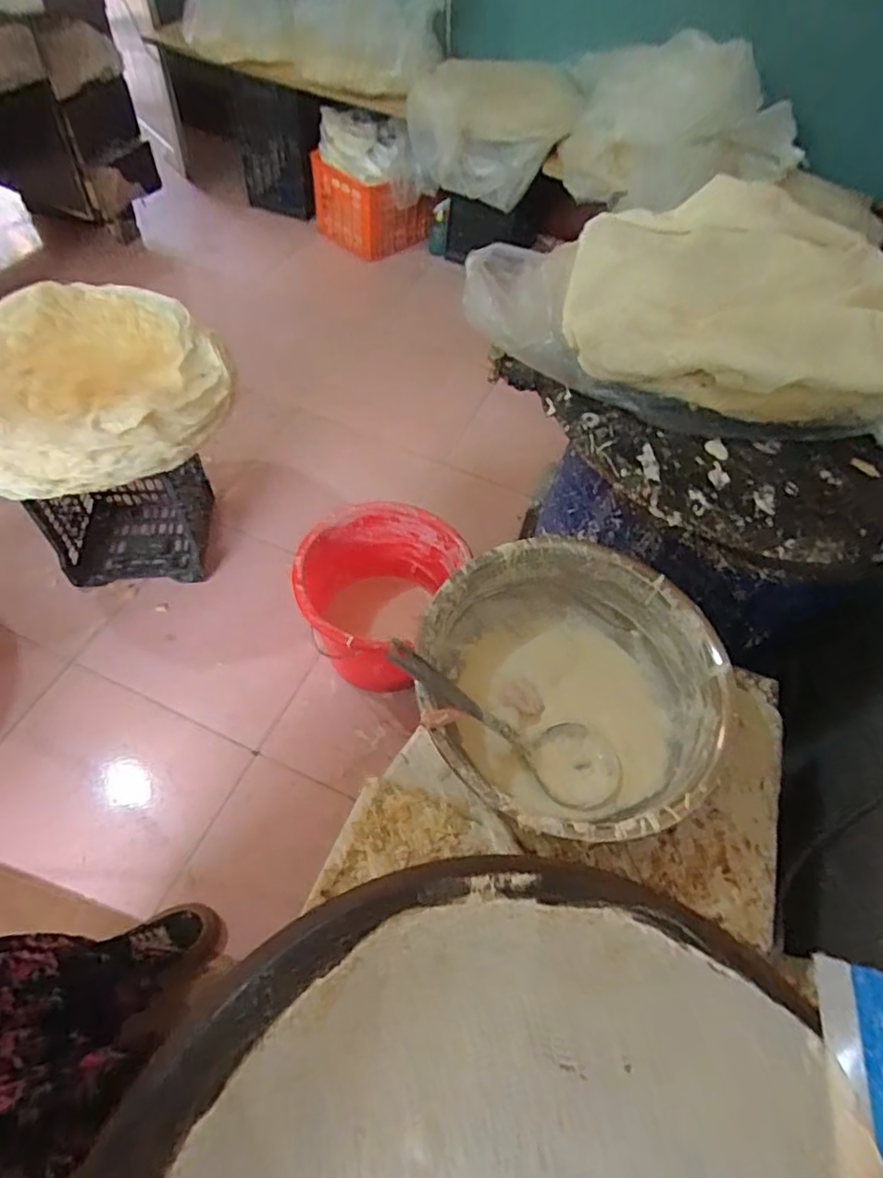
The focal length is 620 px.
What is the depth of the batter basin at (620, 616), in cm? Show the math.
Endpoints: (418, 652), (726, 652)
Physical size ≈ 40.1 cm
Size in the image = 726 - 418 = 308 px
Distance = focal length · physical size / size in the image = 620 · 40.1 / 308 = 80.7 cm
